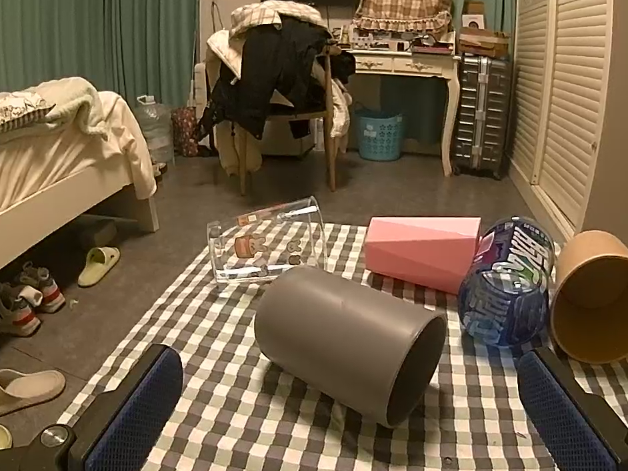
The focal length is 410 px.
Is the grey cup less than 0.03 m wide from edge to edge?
Nope

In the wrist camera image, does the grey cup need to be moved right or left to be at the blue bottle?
Right

